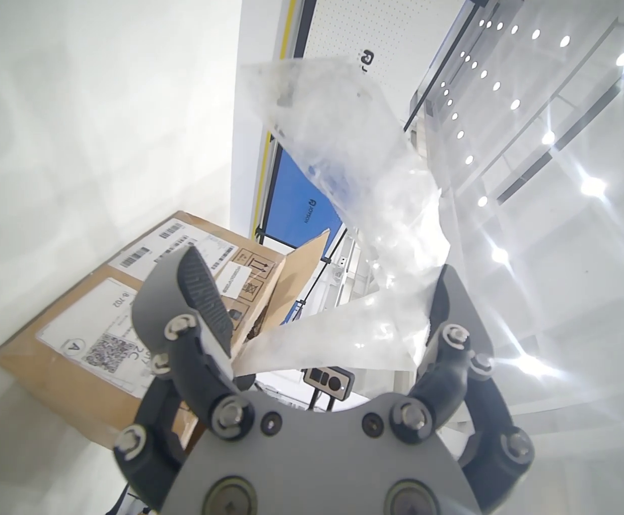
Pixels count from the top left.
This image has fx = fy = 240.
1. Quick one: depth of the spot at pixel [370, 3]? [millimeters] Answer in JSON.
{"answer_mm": 1499}
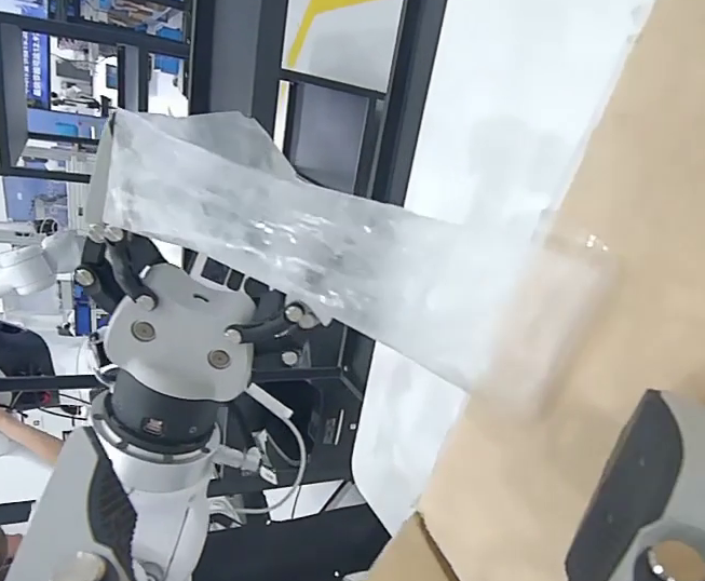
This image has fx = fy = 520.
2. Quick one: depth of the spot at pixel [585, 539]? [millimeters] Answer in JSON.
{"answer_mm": 80}
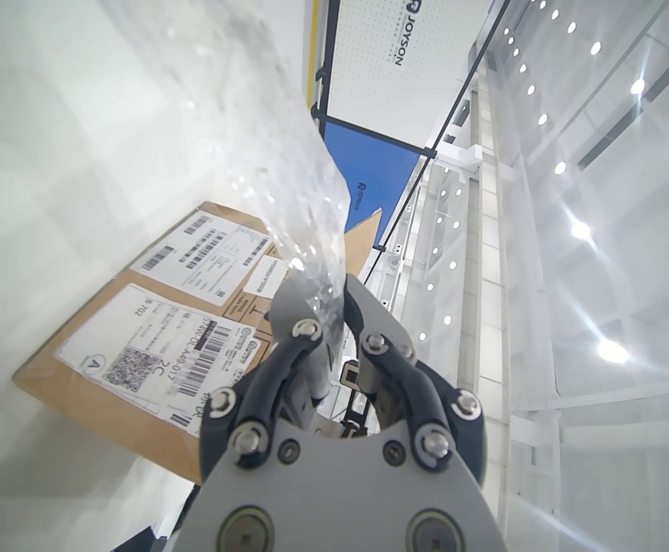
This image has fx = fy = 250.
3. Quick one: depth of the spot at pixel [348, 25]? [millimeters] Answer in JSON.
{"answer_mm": 1648}
